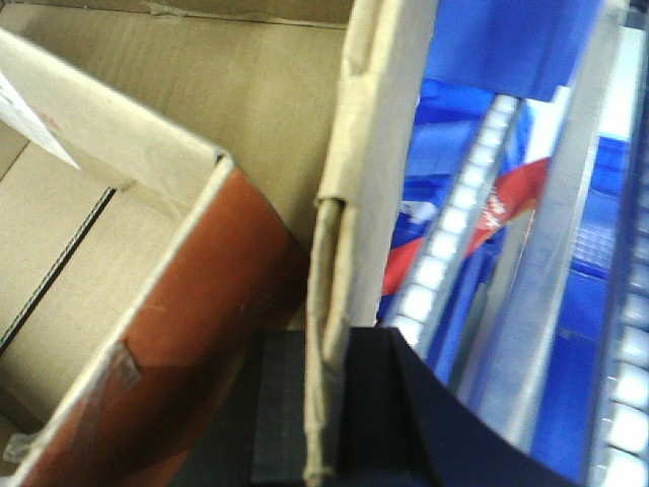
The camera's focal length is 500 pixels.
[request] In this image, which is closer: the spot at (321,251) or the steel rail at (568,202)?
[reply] spot at (321,251)
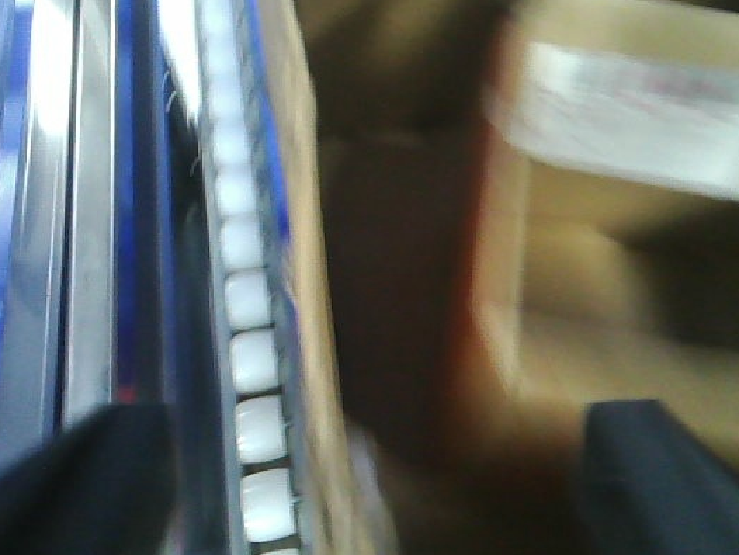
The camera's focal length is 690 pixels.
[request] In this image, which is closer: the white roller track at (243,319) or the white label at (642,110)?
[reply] white label
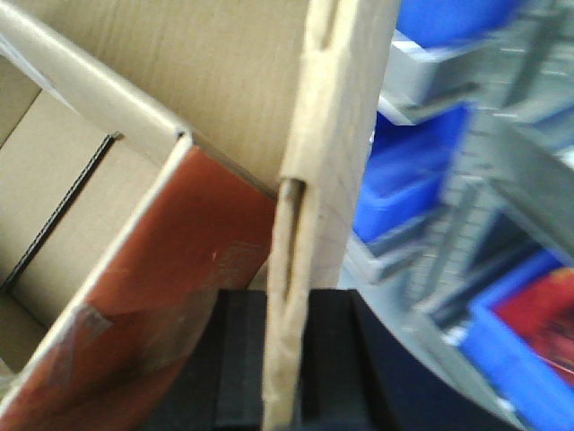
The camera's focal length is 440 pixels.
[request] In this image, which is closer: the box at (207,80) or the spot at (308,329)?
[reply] spot at (308,329)
